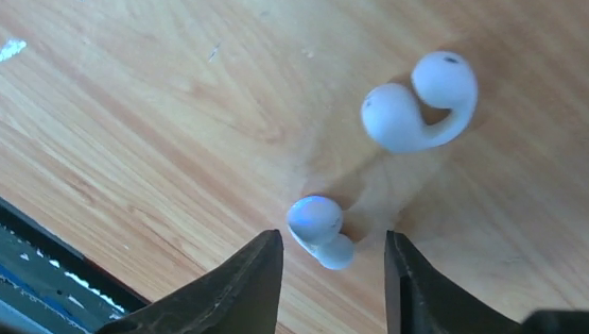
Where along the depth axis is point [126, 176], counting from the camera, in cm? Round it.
20 centimeters.
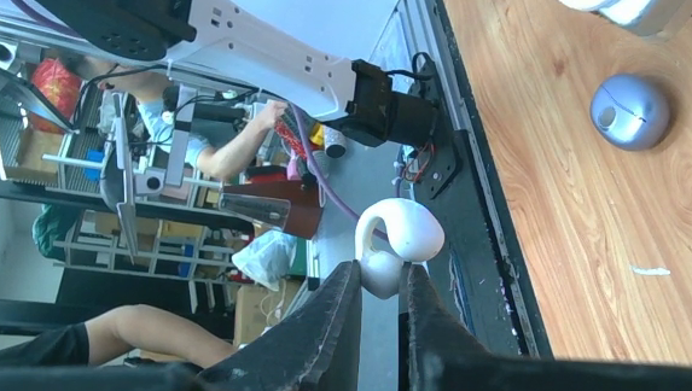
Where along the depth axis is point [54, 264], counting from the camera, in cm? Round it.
452 centimeters.
